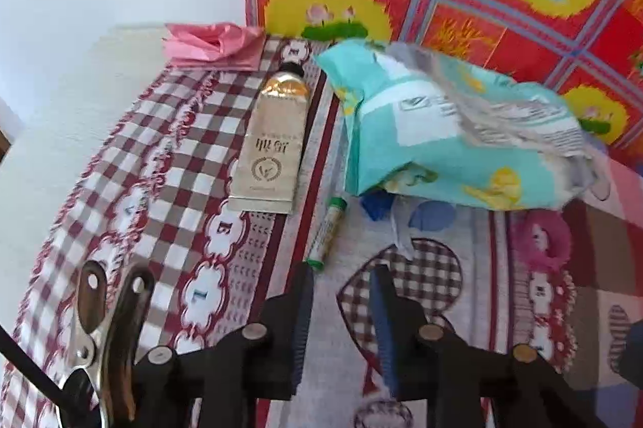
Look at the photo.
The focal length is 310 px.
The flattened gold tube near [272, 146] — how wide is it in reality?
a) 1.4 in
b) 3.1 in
a
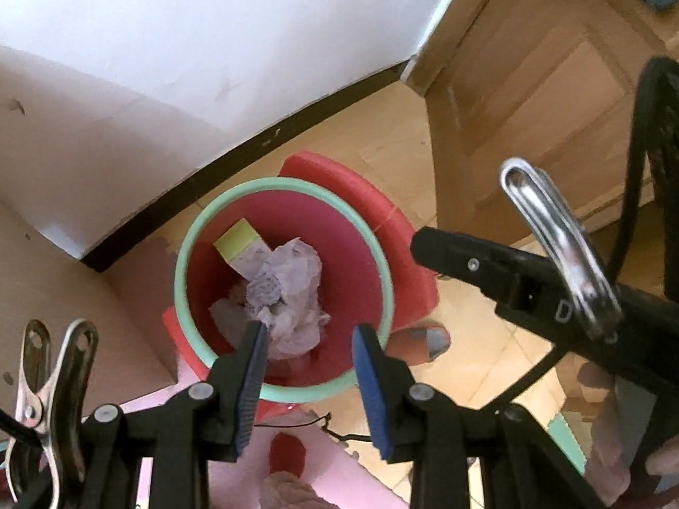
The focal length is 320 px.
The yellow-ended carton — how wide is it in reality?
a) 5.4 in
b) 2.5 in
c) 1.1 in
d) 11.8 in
b
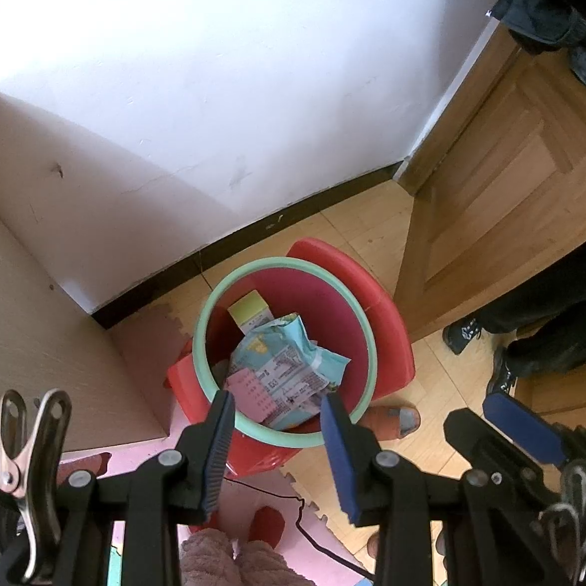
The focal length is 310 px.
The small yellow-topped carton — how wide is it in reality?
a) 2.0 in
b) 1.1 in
a
